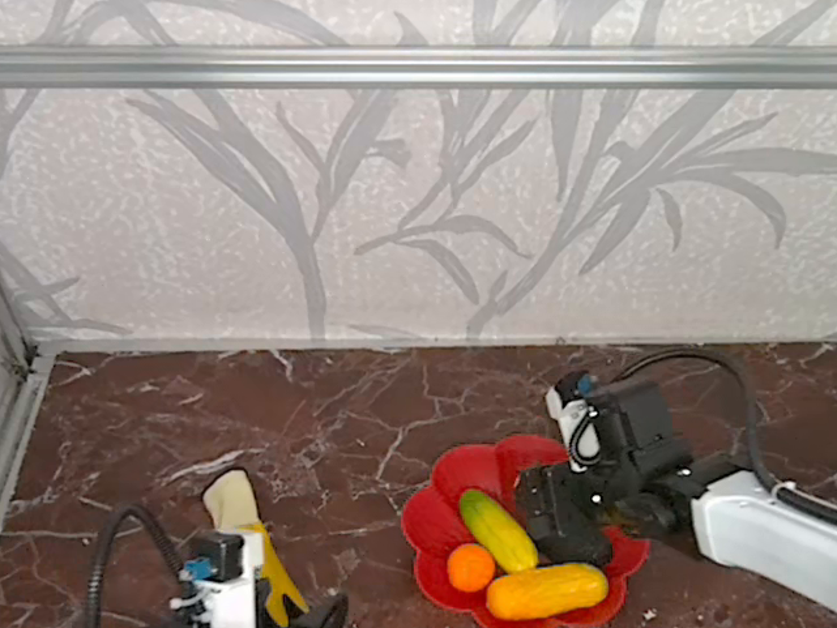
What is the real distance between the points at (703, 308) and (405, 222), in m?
0.41
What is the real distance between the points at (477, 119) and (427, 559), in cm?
47.4
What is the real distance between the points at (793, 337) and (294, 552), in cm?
70.4
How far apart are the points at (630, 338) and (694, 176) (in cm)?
24.1
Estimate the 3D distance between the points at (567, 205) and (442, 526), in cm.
40.4
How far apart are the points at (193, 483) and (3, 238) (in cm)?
37.1
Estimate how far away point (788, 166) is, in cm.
108.4
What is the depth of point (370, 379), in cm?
121.2
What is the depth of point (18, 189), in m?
1.09
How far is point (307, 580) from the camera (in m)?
1.02
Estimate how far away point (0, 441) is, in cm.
119.0
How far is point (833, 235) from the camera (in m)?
1.17
